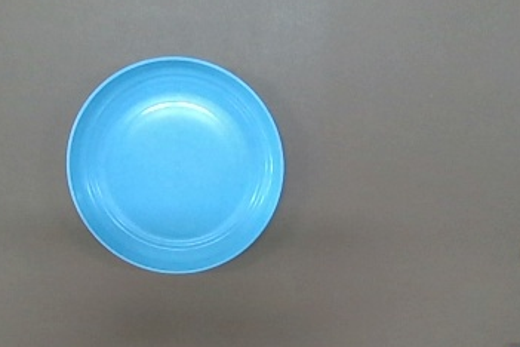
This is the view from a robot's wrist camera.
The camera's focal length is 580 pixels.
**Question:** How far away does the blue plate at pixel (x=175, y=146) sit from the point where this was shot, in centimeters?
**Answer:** 53.7 cm

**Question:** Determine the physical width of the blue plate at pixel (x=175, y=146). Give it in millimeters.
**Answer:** 196 mm

